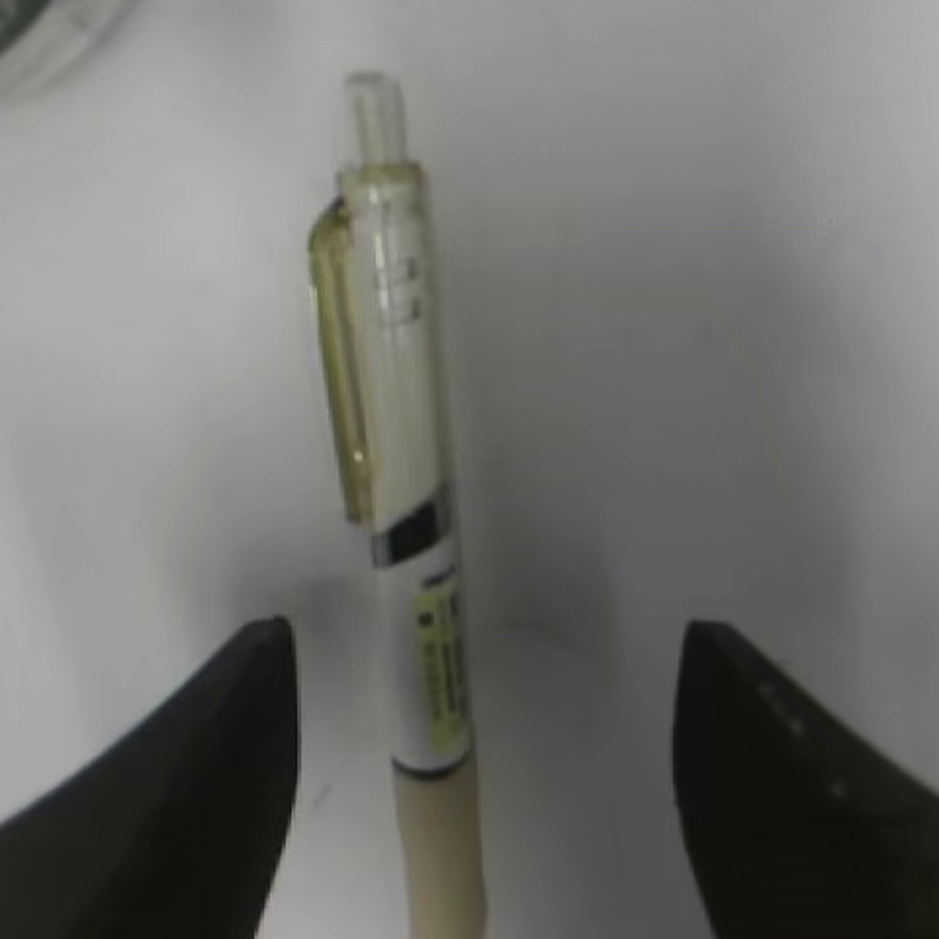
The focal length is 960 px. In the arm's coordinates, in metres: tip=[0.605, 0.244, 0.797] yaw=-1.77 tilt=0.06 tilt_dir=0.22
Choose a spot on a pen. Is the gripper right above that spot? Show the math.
Pen: at (405, 509)
Spot straight below the gripper: (482, 611)
Offset right in the picture ≈ -0.011 m
Offset up in the picture ≈ 0.018 m
Picture right, in the arm's axes = (cos(yaw), sin(yaw)) = (cos(-1.77), sin(-1.77)) = (-0.198, -0.980)
Picture up, in the arm's axes = (-sin(yaw), cos(yaw)) = (0.980, -0.198)
Move = offset right · picture right + offset up · picture up = -0.011 · (-0.198, -0.980) + 0.018 · (0.980, -0.198) = (0.020, 0.007) m
Target = tip + move = (0.605, 0.244) + (0.020, 0.007) = (0.625, 0.251) m
Distance to move = √(0.020² + 0.007²) = 0.021 m
Lined up (within 0.02 m)? 0.021 ≥ 0.02, so no
